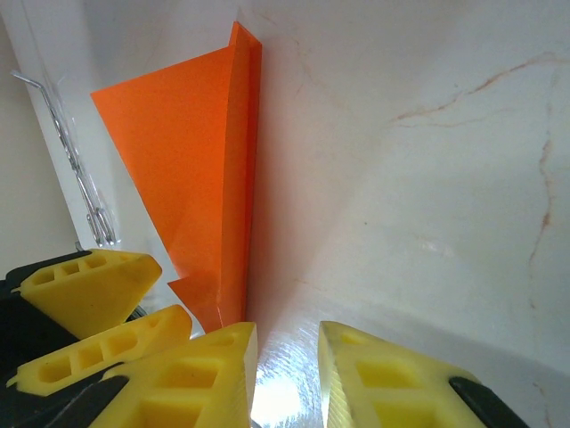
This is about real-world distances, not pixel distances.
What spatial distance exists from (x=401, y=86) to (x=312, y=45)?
35 millimetres

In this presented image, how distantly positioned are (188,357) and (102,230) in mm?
411

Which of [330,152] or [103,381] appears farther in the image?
[330,152]

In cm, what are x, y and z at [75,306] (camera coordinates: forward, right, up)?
(17.8, -10.7, -4.7)

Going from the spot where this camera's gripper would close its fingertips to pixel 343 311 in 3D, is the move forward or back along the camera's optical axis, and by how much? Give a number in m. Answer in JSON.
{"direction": "forward", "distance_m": 0.050}

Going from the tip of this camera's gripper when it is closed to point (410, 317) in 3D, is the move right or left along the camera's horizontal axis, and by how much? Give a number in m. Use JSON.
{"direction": "right", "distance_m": 0.042}

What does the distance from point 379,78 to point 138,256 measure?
6.01 inches

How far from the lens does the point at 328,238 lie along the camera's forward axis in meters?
0.137

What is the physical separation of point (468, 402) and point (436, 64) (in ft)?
0.247

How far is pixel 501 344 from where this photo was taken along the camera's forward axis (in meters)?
0.097

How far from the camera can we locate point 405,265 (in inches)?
4.47

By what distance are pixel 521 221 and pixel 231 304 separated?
145 mm

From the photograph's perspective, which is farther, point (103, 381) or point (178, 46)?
point (178, 46)

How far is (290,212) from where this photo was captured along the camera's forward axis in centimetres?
14.9

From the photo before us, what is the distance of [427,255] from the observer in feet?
0.350

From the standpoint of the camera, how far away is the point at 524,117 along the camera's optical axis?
3.03 inches

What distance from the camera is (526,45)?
2.86 inches

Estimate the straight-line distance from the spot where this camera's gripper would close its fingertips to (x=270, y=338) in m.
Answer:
0.112

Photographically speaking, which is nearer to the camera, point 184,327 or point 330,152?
point 330,152

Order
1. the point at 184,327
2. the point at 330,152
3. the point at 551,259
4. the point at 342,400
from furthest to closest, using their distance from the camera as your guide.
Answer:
the point at 184,327, the point at 330,152, the point at 551,259, the point at 342,400

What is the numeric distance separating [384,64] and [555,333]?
0.082 meters

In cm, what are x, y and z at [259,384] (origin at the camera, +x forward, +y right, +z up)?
(23.0, -1.6, -11.3)

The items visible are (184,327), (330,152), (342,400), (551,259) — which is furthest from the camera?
(184,327)

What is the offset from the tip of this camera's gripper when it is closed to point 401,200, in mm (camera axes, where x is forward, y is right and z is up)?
(13, 35, 38)

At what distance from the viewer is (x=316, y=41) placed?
4.40 inches

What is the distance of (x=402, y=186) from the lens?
10.5cm

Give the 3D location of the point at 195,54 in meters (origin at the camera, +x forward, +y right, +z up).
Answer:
(0.166, -0.042, 0.076)
